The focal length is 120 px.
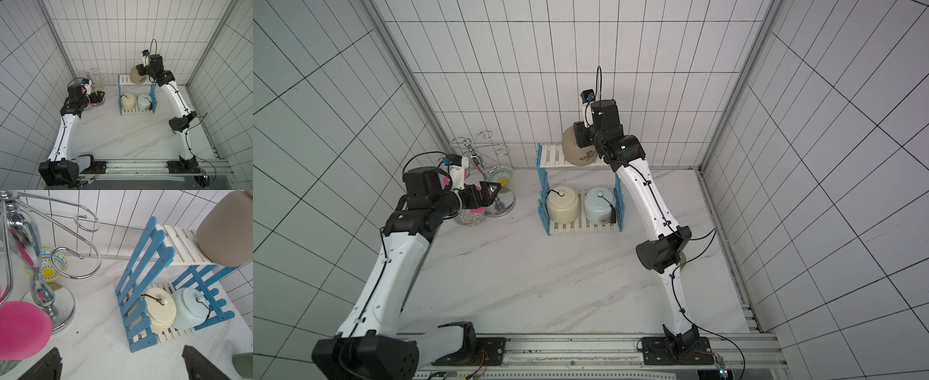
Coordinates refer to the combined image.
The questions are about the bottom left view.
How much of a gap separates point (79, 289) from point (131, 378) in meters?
0.30

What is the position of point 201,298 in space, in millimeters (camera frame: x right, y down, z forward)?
(228, 38, 397)

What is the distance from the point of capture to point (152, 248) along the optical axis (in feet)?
0.82

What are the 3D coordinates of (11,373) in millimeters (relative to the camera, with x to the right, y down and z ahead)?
(-256, 184, 267)

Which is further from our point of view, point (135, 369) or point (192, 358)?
point (135, 369)

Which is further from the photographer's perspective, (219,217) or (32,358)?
(32,358)

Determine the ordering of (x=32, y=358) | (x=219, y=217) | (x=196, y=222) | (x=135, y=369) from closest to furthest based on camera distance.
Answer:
1. (x=219, y=217)
2. (x=32, y=358)
3. (x=135, y=369)
4. (x=196, y=222)

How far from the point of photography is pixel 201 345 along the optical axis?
50.3 centimetres

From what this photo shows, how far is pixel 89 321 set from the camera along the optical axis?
38.3 centimetres

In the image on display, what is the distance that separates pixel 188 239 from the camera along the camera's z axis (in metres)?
0.29

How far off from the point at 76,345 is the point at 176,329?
0.35 meters

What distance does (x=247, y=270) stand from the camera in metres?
0.69

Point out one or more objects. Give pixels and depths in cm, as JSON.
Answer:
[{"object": "chrome stand", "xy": [17, 228], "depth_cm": 14.3}, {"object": "tan canister", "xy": [239, 228], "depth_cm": 21.1}]

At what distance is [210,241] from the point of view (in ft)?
0.83

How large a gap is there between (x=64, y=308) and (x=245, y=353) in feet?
2.20

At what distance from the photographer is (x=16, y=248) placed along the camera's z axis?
159 mm

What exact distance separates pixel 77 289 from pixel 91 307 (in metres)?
0.08

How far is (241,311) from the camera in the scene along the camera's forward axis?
728 millimetres
